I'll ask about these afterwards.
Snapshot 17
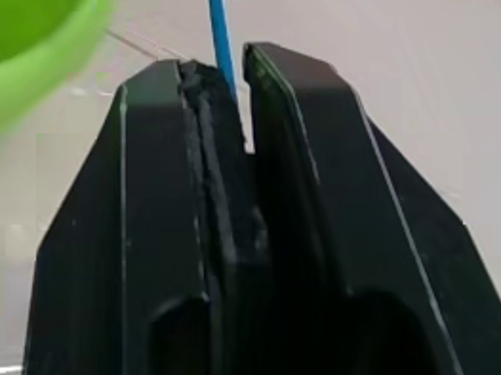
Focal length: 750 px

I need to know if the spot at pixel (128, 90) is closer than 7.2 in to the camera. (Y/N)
Y.
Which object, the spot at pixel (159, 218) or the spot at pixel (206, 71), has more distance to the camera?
The spot at pixel (206, 71).
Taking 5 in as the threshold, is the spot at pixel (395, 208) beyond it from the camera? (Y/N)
N.
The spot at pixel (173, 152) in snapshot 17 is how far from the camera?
2.7 in.
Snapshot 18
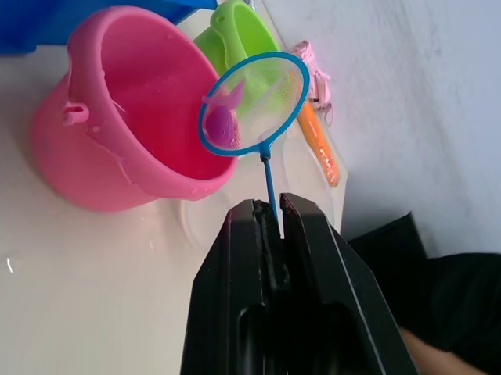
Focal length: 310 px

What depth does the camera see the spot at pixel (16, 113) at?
7.3 in.
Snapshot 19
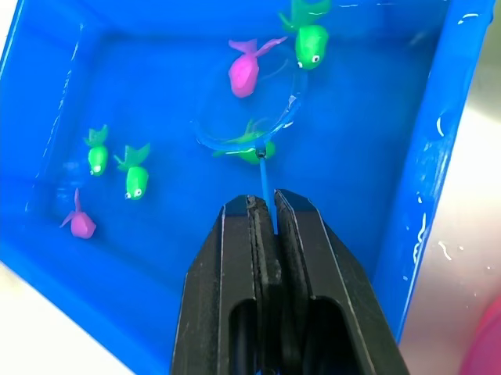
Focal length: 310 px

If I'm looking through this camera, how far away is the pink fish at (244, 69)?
6.5 in.
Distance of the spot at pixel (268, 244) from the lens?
2.7 in.
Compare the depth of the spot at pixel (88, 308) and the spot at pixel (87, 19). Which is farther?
The spot at pixel (87, 19).
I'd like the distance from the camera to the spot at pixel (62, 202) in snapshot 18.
7.7 in.
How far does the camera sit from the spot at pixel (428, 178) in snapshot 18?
32.9 in.
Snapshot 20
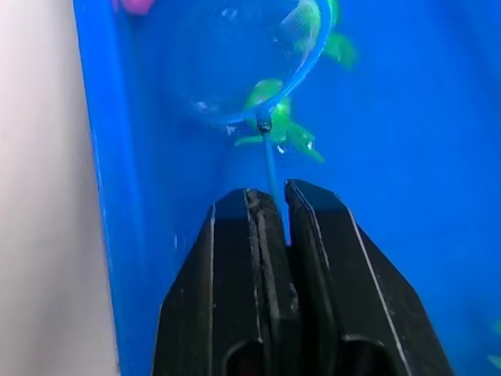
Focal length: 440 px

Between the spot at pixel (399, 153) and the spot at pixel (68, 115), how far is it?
5.6 in.
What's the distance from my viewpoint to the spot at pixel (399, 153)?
6.9 in.
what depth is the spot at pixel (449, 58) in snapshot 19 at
3.8 in.
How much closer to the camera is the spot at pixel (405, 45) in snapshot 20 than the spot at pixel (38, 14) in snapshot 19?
1.5 in.
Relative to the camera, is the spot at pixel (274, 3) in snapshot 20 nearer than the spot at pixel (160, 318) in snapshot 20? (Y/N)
N.
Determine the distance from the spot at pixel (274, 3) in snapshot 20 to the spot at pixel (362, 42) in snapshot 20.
1.7 in.
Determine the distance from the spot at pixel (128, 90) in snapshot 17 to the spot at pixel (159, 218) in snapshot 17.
0.9 in.
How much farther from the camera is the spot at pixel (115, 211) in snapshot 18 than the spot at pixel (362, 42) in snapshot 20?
1.3 in.
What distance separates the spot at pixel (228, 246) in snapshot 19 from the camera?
2.6 in.
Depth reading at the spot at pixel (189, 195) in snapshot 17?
2.6 in.
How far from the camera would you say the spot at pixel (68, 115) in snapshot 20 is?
7.5 in.
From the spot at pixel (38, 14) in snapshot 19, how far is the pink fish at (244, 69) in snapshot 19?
7.2 in.
